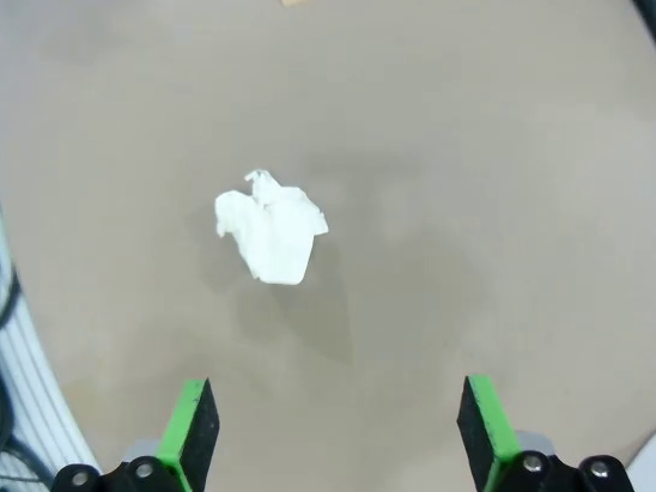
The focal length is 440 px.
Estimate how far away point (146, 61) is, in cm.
28.9
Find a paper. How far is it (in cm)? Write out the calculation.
Pixel: (275, 224)
Edge pixels: (240, 255), (307, 199)
Span in the image = sqrt((307 - 240)**2 + (255 - 199)**2) = 87 px
Real span ~ 5.5 cm
Depth = focal length * real span / span in the image = 440 * 5.5 / 87 = 27.8 cm
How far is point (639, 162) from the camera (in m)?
0.289
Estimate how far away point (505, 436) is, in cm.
9.8
